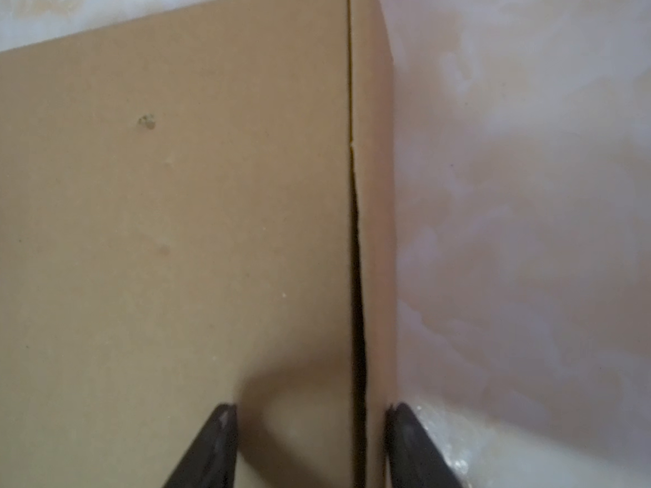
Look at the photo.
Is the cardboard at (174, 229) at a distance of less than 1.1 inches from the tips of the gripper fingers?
no

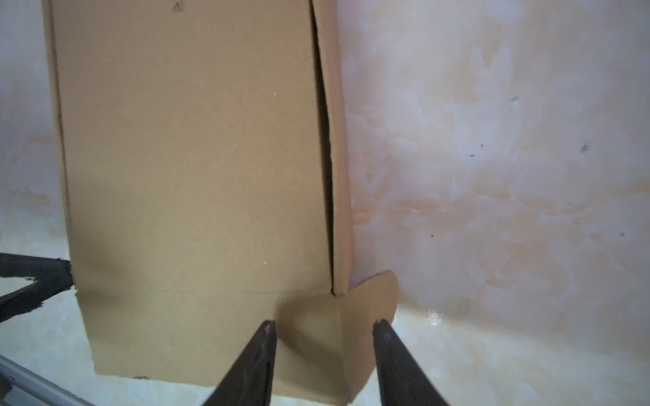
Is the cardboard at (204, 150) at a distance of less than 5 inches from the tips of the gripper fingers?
yes

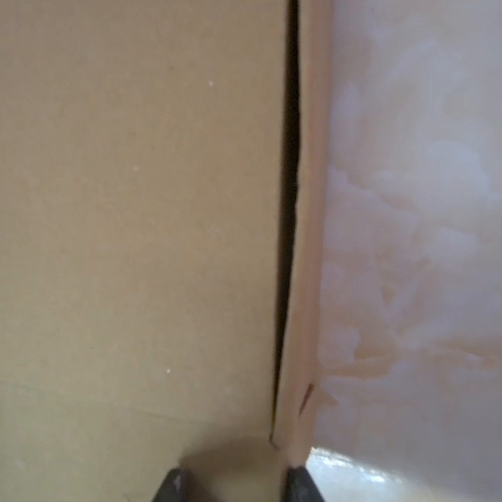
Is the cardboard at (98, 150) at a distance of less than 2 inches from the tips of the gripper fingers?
no

